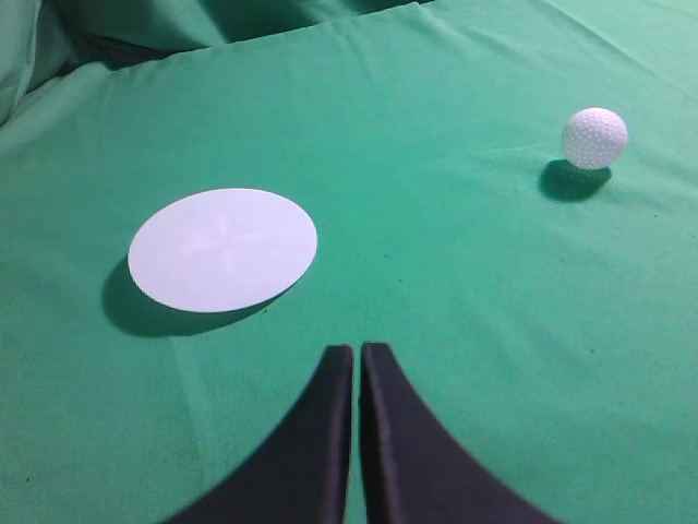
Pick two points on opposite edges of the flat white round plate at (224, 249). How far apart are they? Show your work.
True size ~ 12.2 cm
Edges: (129, 249), (316, 249)
Size in the image = 316 - 129 = 187 px
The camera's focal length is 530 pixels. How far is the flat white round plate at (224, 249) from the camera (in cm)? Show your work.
Depth = focal length * true size / size in the image = 530 * 12.2 / 187 = 34.6 cm
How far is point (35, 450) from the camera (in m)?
0.262
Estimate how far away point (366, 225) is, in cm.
35.6
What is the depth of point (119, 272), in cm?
35.5
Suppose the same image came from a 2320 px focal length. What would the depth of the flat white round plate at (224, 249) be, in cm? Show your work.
Depth = focal length * true size / size in the image = 2320 * 12.2 / 187 = 151.4 cm
